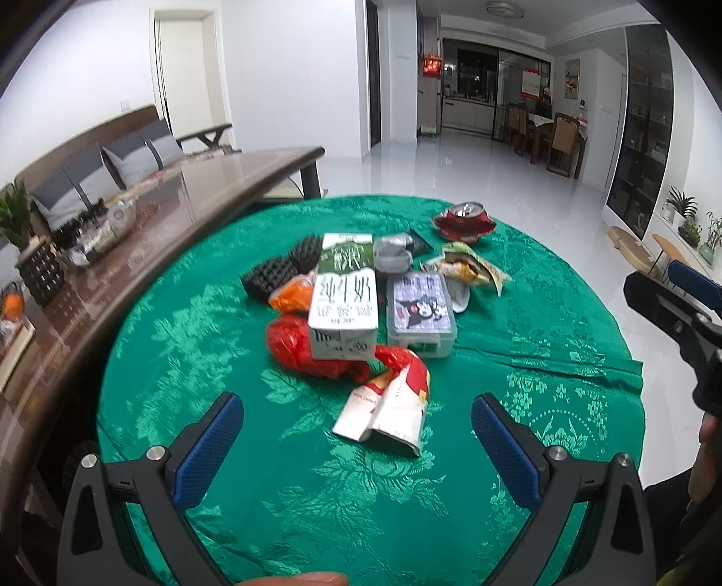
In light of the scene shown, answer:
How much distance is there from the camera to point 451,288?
0.930 feet

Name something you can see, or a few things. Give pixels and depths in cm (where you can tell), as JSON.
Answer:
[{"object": "torn red-and-white packet", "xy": [388, 413], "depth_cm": 17.8}, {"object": "red wrapper", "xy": [298, 352], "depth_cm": 22.2}, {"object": "green-and-white milk carton", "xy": [345, 295], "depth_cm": 20.1}, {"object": "round green-clothed table", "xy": [190, 361], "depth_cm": 25.0}, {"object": "clear plastic box", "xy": [420, 313]}, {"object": "crushed red can", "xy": [465, 221], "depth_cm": 35.4}]

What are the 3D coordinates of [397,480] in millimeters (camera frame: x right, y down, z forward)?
(29, 119, 169)

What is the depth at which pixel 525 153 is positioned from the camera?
312.4 cm

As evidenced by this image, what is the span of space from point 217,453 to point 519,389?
23.2 centimetres

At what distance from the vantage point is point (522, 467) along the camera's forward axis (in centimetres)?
6.2

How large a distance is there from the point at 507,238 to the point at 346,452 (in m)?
0.400

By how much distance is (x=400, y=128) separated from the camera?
3.061 metres

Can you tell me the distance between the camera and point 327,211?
48.1 cm

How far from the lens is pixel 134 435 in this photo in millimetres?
182

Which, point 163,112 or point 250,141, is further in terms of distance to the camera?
point 250,141

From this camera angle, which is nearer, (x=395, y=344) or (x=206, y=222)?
(x=395, y=344)

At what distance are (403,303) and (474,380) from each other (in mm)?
94

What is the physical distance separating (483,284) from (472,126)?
5.653 metres

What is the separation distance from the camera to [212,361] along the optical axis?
0.250 metres

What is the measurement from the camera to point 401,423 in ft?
0.568

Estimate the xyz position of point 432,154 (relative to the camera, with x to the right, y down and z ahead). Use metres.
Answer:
(0.861, -1.782, 2.679)

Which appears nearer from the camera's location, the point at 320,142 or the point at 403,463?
the point at 403,463
